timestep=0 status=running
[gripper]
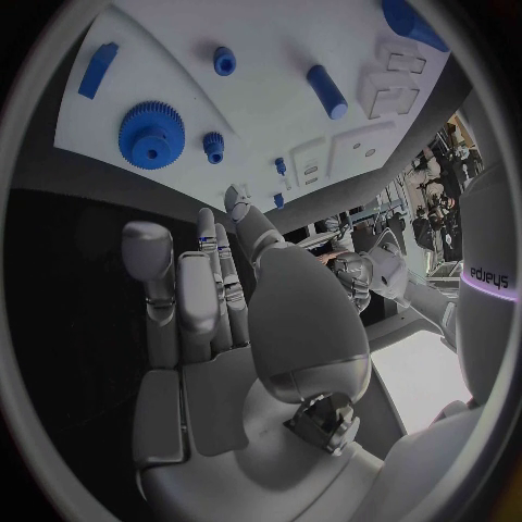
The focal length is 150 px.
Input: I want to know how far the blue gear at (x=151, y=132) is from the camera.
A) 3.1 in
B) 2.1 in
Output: A
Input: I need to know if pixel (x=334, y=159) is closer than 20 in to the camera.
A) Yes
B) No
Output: A
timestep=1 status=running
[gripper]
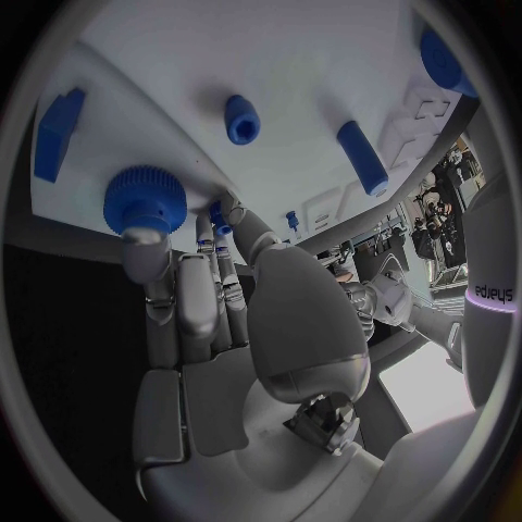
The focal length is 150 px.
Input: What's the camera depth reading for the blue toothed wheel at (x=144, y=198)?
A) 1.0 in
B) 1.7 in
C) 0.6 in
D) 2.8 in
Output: D
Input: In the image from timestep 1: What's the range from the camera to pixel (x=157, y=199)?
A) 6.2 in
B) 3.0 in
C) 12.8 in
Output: B
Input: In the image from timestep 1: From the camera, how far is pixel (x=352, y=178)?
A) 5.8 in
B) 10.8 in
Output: A
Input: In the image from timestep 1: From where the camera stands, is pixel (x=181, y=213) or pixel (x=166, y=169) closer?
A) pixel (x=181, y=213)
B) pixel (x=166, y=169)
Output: B
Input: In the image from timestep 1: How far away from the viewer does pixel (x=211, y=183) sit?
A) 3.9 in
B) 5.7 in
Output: A
